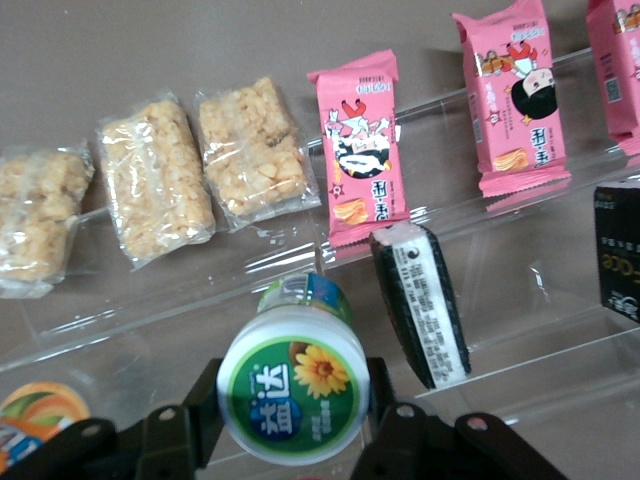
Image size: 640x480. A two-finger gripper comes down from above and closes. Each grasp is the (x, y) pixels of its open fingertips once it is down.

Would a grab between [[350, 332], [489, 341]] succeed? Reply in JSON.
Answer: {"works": true}

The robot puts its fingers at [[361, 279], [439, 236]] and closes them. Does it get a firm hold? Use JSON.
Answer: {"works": true}

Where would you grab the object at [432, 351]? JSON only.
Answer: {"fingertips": [[367, 310], [460, 282]]}

